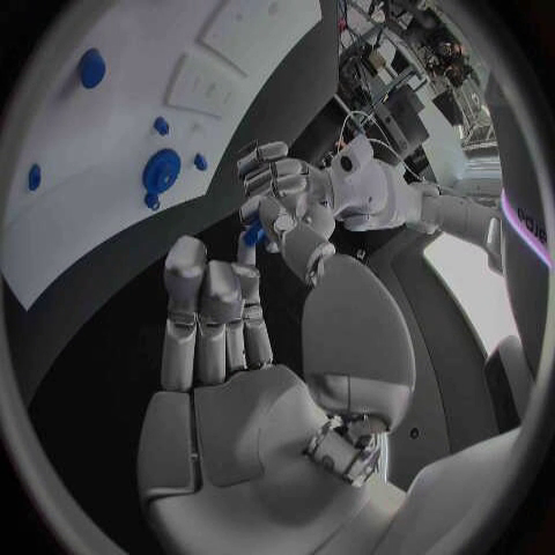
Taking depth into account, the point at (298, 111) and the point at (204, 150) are 342 mm apart.
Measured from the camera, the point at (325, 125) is 907 mm away.
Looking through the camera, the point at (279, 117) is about 329 mm away.
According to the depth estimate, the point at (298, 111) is 372 mm from the camera.
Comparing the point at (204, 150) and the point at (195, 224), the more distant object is the point at (195, 224).
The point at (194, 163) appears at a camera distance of 219 mm.
